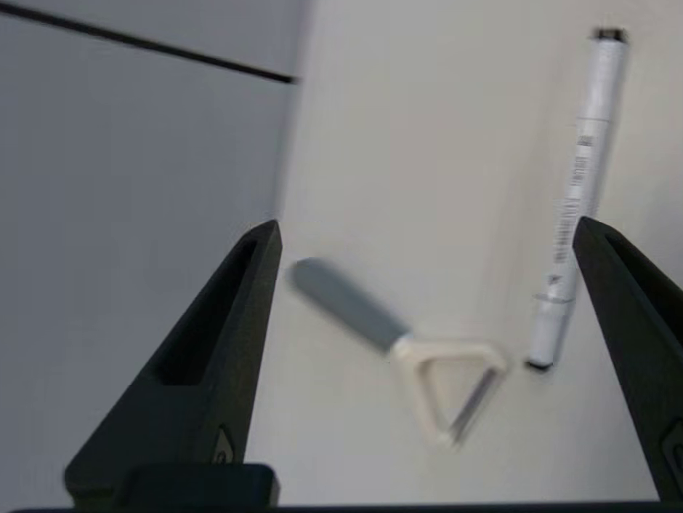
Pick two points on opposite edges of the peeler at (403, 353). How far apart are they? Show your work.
Real span ≈ 13.6 cm
Edge pixels: (292, 281), (483, 405)
Span in pixels = √((483 − 292)² + (405 − 281)²) = 228 px
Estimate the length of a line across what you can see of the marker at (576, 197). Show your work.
Real span ≈ 16.2 cm
Edge pixels: (539, 369), (614, 28)
Span in pixels = √((614 − 539)² + (369 − 28)²) = 349 px
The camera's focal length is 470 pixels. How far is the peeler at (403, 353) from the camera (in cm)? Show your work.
Depth = focal length × real span / span in pixels = 470 × 13.6 / 228 = 28.0 cm
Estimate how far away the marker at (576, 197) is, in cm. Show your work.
Depth = focal length × real span / span in pixels = 470 × 16.2 / 349 = 21.8 cm
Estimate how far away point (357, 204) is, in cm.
29.6
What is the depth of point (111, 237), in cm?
25.5
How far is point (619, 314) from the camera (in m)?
0.099
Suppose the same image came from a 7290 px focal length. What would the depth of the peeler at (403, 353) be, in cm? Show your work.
Depth = focal length × real span / span in pixels = 7290 × 13.6 / 228 = 434.8 cm
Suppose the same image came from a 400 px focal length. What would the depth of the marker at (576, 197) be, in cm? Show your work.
Depth = focal length × real span / span in pixels = 400 × 16.2 / 349 = 18.6 cm
